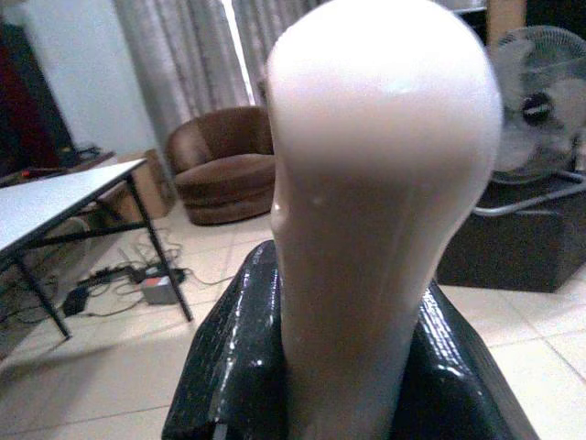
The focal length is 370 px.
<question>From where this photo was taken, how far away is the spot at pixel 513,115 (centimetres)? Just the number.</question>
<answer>100.6</answer>
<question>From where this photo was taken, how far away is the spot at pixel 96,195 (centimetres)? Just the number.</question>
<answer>95.2</answer>
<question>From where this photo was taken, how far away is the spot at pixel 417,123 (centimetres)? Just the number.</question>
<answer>5.9</answer>
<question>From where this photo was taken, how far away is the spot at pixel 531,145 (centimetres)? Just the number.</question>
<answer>101.4</answer>
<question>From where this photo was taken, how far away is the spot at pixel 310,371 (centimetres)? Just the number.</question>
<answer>6.0</answer>
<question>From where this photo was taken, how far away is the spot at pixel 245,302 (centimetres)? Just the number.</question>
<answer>6.2</answer>
